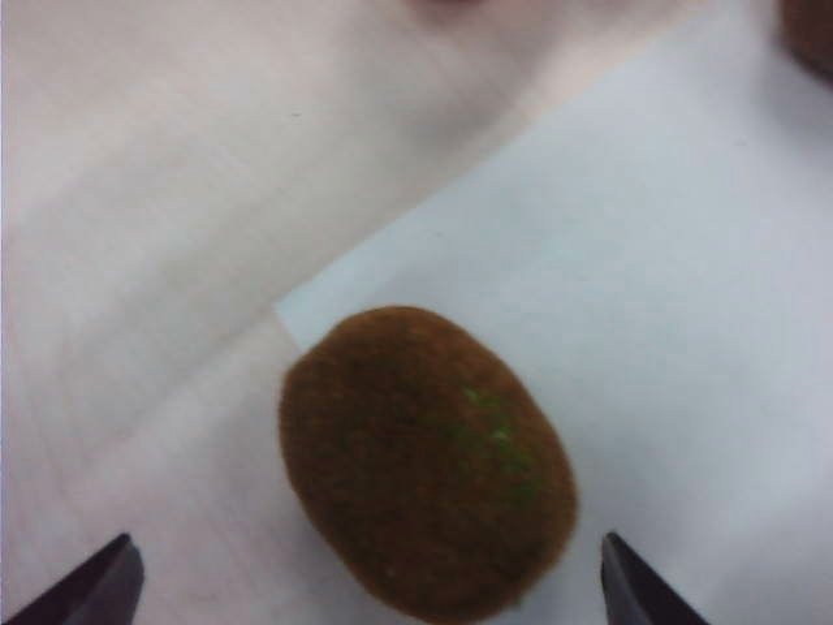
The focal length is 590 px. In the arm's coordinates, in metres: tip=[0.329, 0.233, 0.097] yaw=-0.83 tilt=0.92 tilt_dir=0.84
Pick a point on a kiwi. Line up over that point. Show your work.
Kiwi: at (430, 468)
Spot straight below the gripper: (388, 541)
Error right in the picture ≈ 0.009 m
Error up in the picture ≈ 0.012 m
Picture right, in the arm's axes = (cos(yaw), sin(yaw)) = (cos(-0.83), sin(-0.83)) = (0.675, -0.738)
Picture up, in the arm's axes = (-sin(yaw), cos(yaw)) = (0.738, 0.675)
Move = error right · picture right + error up · picture up = 0.009 · (0.675, -0.738) + 0.012 · (0.738, 0.675) = (0.015, 0.001) m
Target = tip + move = (0.329, 0.233) + (0.015, 0.001) = (0.344, 0.234) m
Length of the move = √(0.015² + 0.001²) = 0.015 m
Already lined up (within 0.02 m)? 0.015 < 0.02, so yes
